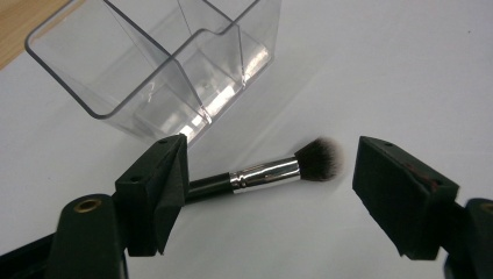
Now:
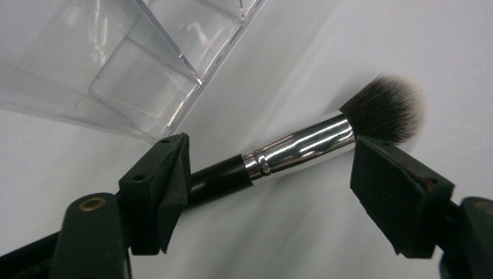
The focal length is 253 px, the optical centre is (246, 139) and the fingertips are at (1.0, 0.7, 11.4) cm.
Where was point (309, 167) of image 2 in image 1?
[271, 187]
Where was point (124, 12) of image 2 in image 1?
[168, 69]
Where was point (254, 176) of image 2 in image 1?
[235, 187]
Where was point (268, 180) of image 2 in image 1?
[244, 192]
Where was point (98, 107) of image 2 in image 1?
[138, 126]
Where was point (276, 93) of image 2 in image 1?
[257, 136]
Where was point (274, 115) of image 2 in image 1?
[255, 151]
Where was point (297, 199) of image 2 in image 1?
[261, 207]
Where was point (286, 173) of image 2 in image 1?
[256, 189]
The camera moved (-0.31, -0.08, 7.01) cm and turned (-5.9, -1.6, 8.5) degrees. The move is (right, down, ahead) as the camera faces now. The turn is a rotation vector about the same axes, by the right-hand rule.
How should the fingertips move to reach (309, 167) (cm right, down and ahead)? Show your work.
In image 1: (271, 187)
Lens distortion: small
Corrected for the turn = (271, 187) rotated by (5.9, 1.6, -8.5) degrees = (283, 156)
Disparity in x = 283 - 309 = -26 px
Pixels from centre = 283 - 246 = 37 px
Depth = (focal length * move right - pixels from centre * move ahead) / disparity = (253 * (-0.31) - 37 * 7.01) / (-26) = (-78.43 - 259.37) / (-26) = -337.8 / (-26) = 13.0 cm
Right of the camera = (x - centre x) * depth / focal length = (309 - 246) * 13.0 / 253 = 3.2 cm
Down from the camera = (y - centre y) * depth / focal length = (167 - 139) * 13.0 / 253 = 1.4 cm
Offset = (right, down, depth) - fingertips = (3.2, 1.4, 13.0) - (1.0, 0.7, 11.4) = (2.2, 0.7, 1.6) cm
Between the fingers? maybe
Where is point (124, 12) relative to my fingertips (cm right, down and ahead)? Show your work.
In image 1: (168, 69)
Lens distortion: small
Corrected for the turn = (168, 69) rotated by (5.9, 1.6, -8.5) degrees = (162, 53)
Disparity in y = 53 - 12 = 41 px
Pixels from centre = 53 - 139 = -86 px
Depth = (focal length * move down - pixels from centre * move ahead) / disparity = (253 * (-0.08) - (-86) * 7.01) / 41 = (-20.24 - (-602.86)) / 41 = 582.62 / 41 = 14.2 cm
Right of the camera = (x - centre x) * depth / focal length = (124 - 246) * 14.2 / 253 = -6.8 cm
Down from the camera = (y - centre y) * depth / focal length = (12 - 139) * 14.2 / 253 = -7.1 cm
Offset = (right, down, depth) - fingertips = (-6.8, -7.1, 14.2) - (1.0, 0.7, 11.4) = (-7.8, -7.8, 2.8) cm
Between the fingers? no
